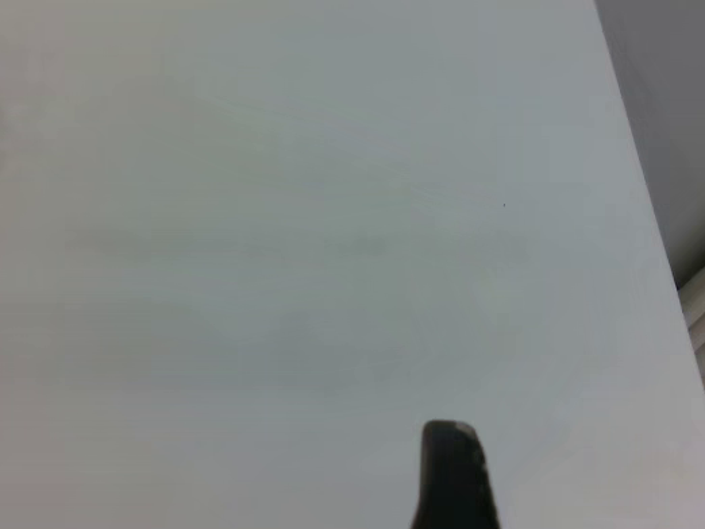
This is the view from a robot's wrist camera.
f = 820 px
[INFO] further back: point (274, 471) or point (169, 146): Point (169, 146).
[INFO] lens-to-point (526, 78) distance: 646 millimeters.
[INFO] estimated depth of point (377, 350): 512 millimeters.
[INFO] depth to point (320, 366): 502 millimeters.
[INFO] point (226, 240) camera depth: 538 millimeters.
